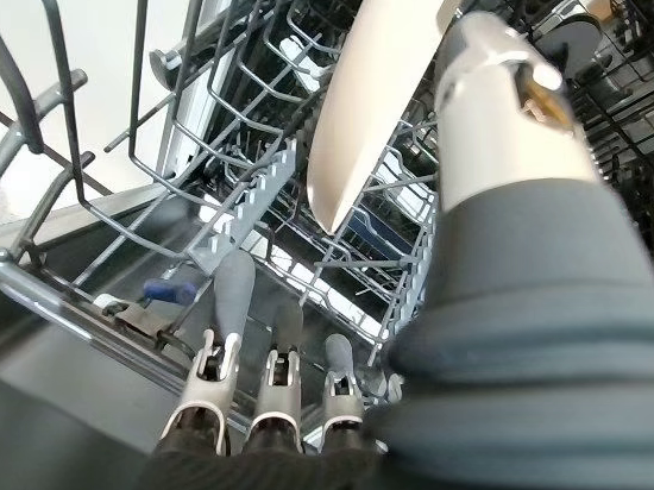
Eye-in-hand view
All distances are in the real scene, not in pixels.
distance from the point at (548, 43) to the point at (2, 356) ... 22 inches
far object the point at (90, 249) vs the point at (2, 356) ... the point at (90, 249)
the point at (36, 165) or the point at (2, 345) farther away ... the point at (36, 165)
farthest of the point at (548, 43) and the point at (10, 388) ... the point at (548, 43)
straight-line distance the point at (90, 249) to the point at (10, 388) ... 4 inches
the point at (75, 393) depth (from camera) ... 8 inches
